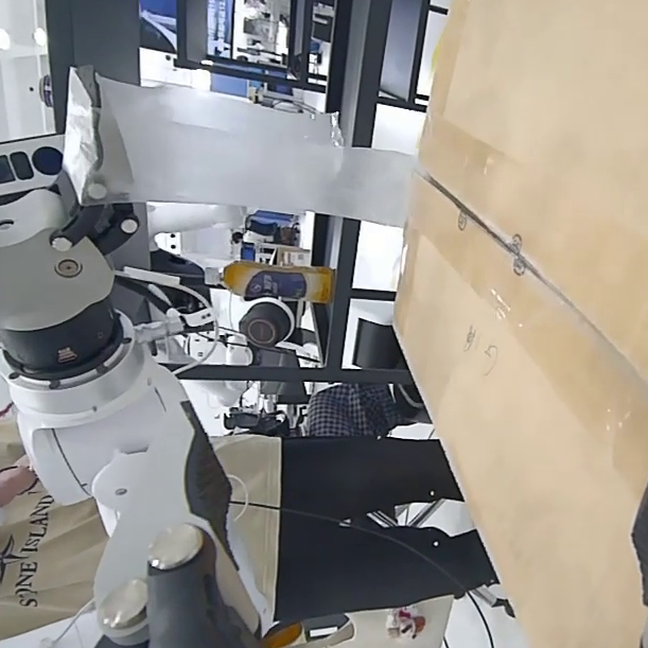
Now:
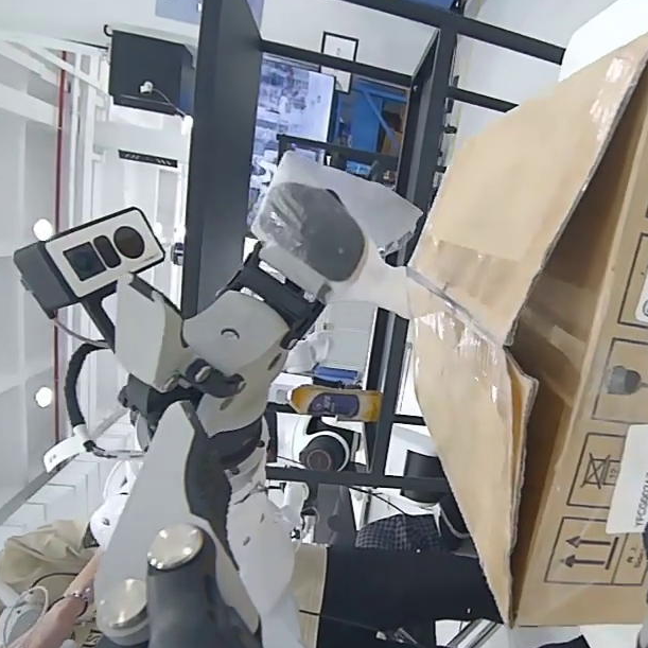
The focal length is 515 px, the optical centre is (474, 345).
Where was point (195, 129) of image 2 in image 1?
out of view
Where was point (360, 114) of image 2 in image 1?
out of view
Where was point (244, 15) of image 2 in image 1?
out of view
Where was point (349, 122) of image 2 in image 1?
out of view
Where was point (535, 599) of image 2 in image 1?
out of view
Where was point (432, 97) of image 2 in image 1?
out of view
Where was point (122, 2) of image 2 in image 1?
out of view
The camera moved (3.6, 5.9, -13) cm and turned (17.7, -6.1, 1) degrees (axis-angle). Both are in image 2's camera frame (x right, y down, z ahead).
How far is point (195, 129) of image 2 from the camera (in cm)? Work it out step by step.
Match in image 1: out of view, so can't triangulate
Depth by eye ~ 71.9 cm
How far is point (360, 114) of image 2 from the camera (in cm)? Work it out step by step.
Match in image 1: out of view, so can't triangulate
Depth by eye ~ 316.4 cm
